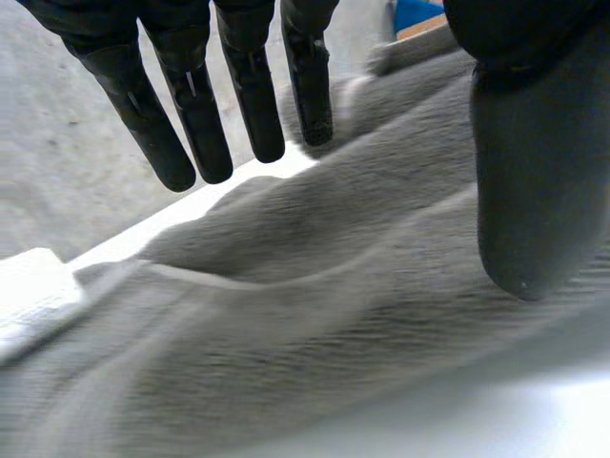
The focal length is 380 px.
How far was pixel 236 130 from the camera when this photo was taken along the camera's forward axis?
0.752 meters

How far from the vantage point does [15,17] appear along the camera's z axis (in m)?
0.481

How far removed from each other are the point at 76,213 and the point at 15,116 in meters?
0.140

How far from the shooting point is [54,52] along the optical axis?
51.2 cm

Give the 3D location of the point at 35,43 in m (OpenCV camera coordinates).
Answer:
(-0.361, -0.252, 0.496)

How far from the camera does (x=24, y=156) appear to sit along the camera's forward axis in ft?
1.583

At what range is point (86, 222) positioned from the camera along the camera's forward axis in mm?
537

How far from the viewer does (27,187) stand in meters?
0.484

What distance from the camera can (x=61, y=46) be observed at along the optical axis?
51.8 cm

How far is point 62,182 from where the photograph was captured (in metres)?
0.515

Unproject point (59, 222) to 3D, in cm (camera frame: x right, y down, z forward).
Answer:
(-33.9, -1.3, 51.1)

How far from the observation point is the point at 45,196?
0.500 meters

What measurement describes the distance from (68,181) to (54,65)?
6.31 inches

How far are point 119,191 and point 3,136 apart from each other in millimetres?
153

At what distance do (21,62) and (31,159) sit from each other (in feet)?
0.413

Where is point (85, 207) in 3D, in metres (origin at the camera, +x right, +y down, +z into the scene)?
(-0.319, -0.035, 0.537)
